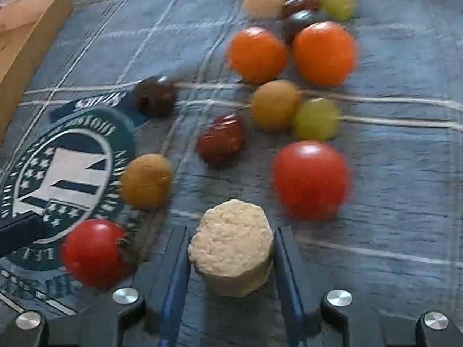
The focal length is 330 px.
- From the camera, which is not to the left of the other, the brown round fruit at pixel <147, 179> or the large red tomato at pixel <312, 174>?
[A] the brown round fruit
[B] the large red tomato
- B
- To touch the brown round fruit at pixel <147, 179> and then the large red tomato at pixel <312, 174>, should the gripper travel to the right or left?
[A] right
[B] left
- A
